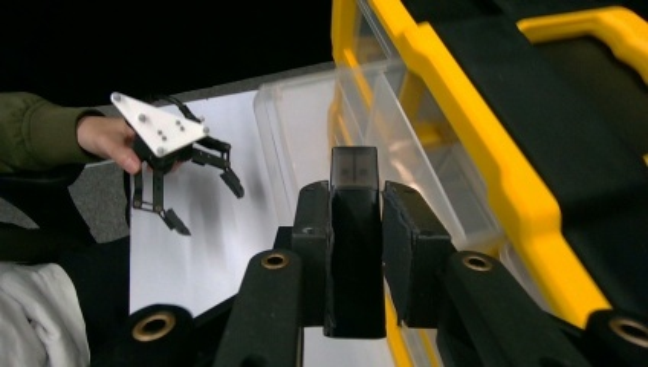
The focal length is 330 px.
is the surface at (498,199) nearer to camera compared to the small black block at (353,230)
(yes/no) No.
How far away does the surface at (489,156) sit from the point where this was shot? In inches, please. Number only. 5.8
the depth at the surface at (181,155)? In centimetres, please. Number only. 39.8
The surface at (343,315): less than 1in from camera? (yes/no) No.
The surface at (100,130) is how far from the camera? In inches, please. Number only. 15.0
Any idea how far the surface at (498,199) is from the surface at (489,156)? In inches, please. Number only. 0.8
